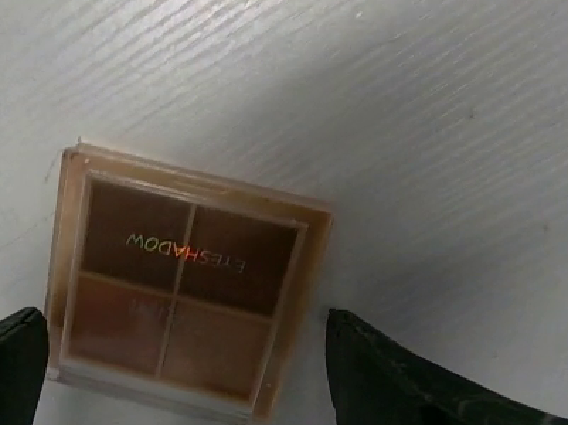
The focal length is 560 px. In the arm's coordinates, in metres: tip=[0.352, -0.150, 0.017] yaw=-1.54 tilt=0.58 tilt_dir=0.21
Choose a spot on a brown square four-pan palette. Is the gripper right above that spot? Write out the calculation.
Brown square four-pan palette: pixel (180, 293)
Where the gripper would land: (185, 320)
Gap right in the image ≈ -0.001 m
Gap up in the image ≈ 0.007 m
Image right, in the arm's axes = (cos(yaw), sin(yaw)) = (cos(-1.54), sin(-1.54)) = (0.031, -1.000)
Image up, in the arm's axes = (-sin(yaw), cos(yaw)) = (1.000, 0.031)
Move = gap right × image right + gap up × image up = -0.001 × (0.031, -1.000) + 0.007 × (1.000, 0.031) = (0.007, 0.001) m
Goal = tip + move = (0.352, -0.150) + (0.007, 0.001) = (0.359, -0.149) m
Length of the move = √(0.007² + 0.001²) = 0.007 m
Lined up (within 0.02 m)? 0.007 < 0.02, so yes
